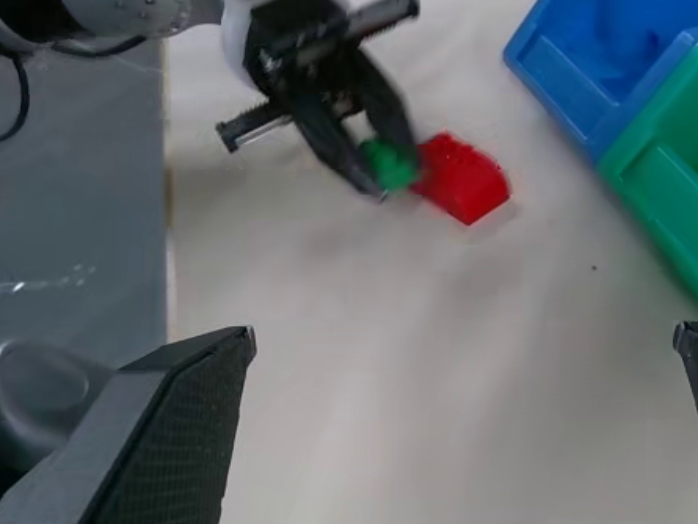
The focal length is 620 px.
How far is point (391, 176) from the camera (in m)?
0.27
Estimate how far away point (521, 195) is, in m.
0.32
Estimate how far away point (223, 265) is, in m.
0.30
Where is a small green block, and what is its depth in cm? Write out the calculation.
Location: (392, 173)
Endpoints: (360, 146), (408, 184)
Size in pixels = √((408 − 360)² + (184 − 146)²) = 61 px
Real size ≈ 2.8 cm
Distance = focal length × real size / size in pixels = 620 × 2.8 / 61 = 28.5 cm
